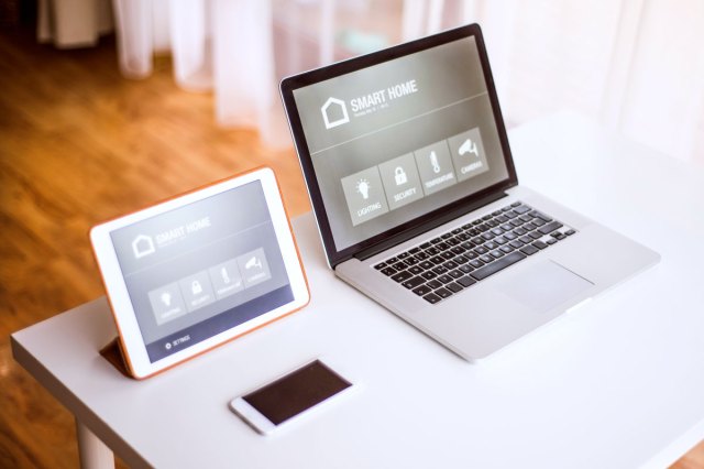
The keyboard key at (497, 265) from the laptop keyboard at (473, 252), distance (m)?
about 0.04 m
Is distance camera to the keyboard key at (497, 265) smaller than 0.7 m?
no
For this image, determine the depth of the laptop display bezel at (369, 63). Use m.
about 1.65 m
Point (213, 241) is how far from the laptop display bezel at (369, 63) (m)?
about 0.31 m
farther from camera: point (468, 97) or the white smartphone at (289, 396)?
point (468, 97)
depth from camera for the laptop keyboard at (473, 252)
Use m.
about 1.65 m
Find the depth of the tablet at (198, 271). Use m.
about 1.49 m
Report the depth value at the laptop at (442, 196). Use m.
about 1.71 m
